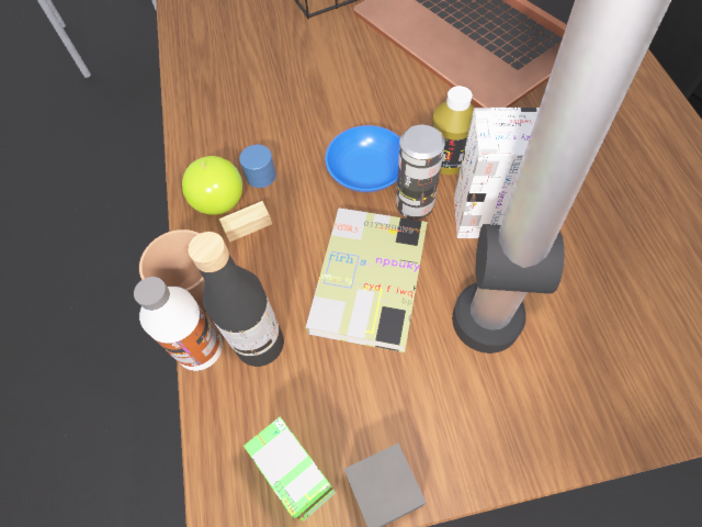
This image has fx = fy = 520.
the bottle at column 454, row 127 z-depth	0.669 m
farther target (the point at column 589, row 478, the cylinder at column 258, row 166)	the cylinder at column 258, row 166
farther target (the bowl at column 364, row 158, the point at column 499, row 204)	the bowl at column 364, row 158
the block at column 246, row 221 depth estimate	0.690 m
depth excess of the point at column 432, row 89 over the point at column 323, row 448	0.259 m
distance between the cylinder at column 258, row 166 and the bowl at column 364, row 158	0.158 m
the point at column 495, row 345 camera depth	0.588 m
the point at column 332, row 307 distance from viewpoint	0.628 m
